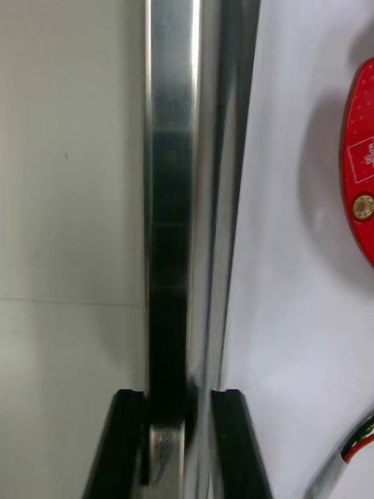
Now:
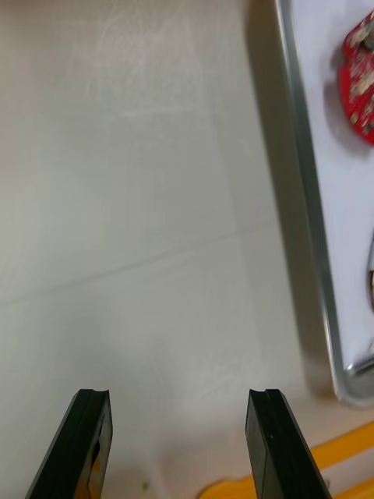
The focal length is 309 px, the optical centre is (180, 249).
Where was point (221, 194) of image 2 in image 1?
out of view
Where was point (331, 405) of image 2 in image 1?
out of view
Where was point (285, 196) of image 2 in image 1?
out of view
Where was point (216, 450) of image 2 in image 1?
out of view
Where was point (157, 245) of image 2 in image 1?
out of view
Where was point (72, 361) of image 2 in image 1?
out of view
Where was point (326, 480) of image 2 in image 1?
out of view
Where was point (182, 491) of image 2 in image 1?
out of view
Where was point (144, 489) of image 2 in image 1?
out of view
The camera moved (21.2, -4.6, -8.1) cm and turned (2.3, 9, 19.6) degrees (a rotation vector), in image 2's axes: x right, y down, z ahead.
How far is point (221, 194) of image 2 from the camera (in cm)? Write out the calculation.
Same point in image 1: out of view, so can't triangulate
Depth by eye ≈ 21.9 cm
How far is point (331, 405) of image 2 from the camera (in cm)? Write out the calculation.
Same point in image 1: out of view, so can't triangulate
Depth by eye ≈ 28.8 cm
